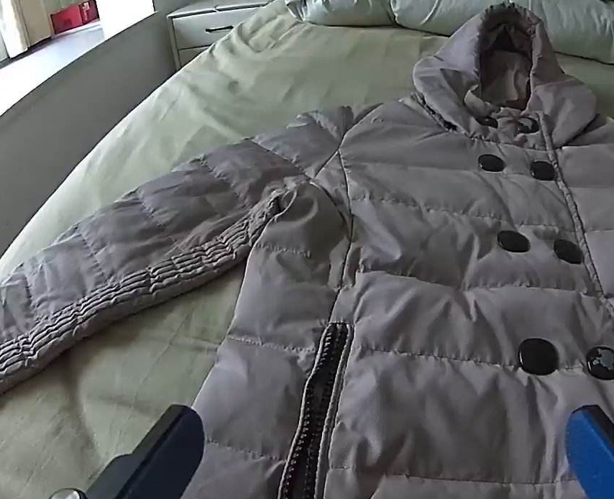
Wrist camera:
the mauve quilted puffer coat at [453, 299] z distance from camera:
28.1 centimeters
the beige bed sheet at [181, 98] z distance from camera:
64.7 centimeters
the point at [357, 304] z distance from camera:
28.8 centimeters
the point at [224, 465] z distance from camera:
21.6 centimeters
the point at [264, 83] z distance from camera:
66.2 centimeters
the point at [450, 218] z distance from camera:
34.2 centimeters
